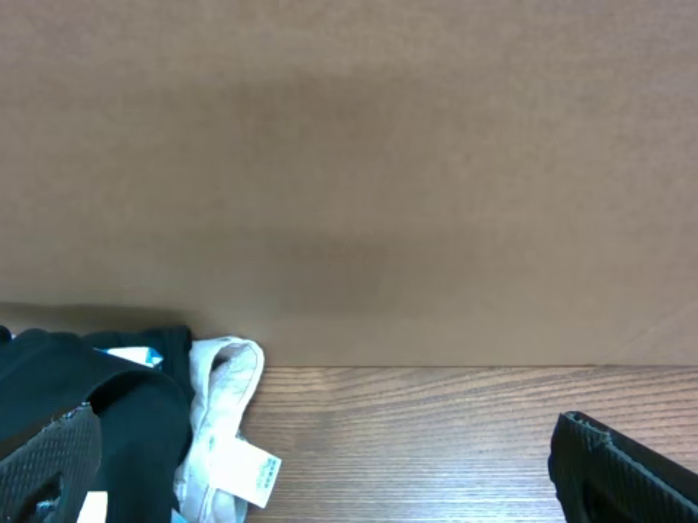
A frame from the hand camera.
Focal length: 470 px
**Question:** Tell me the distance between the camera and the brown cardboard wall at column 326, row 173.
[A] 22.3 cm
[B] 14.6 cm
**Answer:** [A]

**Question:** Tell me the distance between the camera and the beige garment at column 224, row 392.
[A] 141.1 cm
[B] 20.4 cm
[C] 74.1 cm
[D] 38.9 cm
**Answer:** [D]

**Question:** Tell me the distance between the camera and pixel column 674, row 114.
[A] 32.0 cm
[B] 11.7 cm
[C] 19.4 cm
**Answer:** [C]

